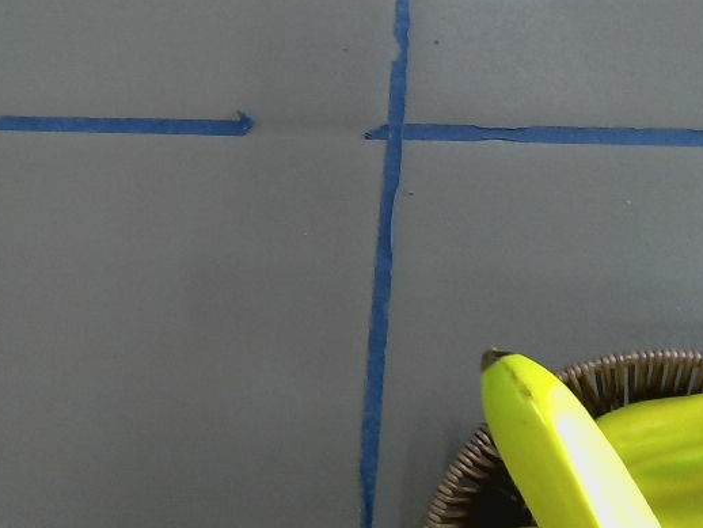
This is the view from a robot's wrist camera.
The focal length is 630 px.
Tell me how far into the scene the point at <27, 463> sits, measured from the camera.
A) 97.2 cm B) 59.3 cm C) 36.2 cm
C)
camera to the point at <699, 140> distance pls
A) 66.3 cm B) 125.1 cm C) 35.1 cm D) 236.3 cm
C)
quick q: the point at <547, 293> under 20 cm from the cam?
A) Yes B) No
B)
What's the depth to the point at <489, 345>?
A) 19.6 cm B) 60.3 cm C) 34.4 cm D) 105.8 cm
C)
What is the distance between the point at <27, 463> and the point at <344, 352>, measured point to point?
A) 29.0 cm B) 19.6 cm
B)
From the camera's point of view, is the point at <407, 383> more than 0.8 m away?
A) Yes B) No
B)
